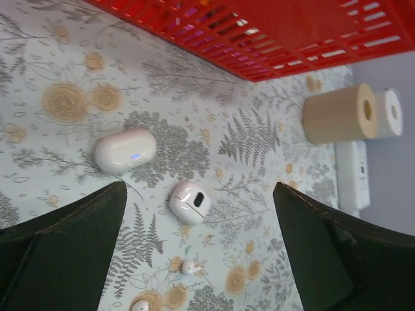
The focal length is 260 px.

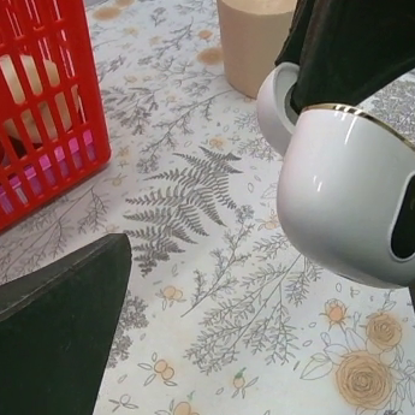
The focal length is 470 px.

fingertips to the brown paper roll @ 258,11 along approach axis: 35.5 cm
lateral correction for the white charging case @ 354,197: right
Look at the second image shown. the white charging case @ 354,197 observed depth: 9.3 cm
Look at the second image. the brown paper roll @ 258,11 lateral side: left
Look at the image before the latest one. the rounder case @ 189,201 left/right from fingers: 1.5 cm to the left
